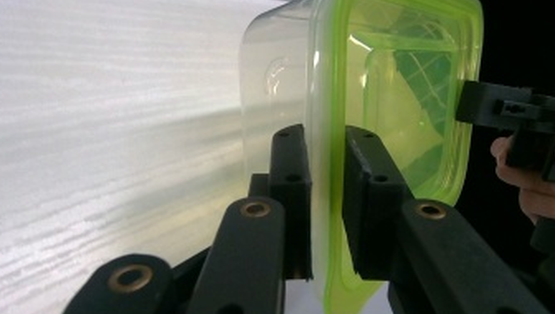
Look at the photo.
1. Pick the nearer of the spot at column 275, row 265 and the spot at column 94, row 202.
The spot at column 275, row 265.
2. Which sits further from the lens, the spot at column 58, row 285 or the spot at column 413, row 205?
The spot at column 58, row 285.
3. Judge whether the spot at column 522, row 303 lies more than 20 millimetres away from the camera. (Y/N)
Y.
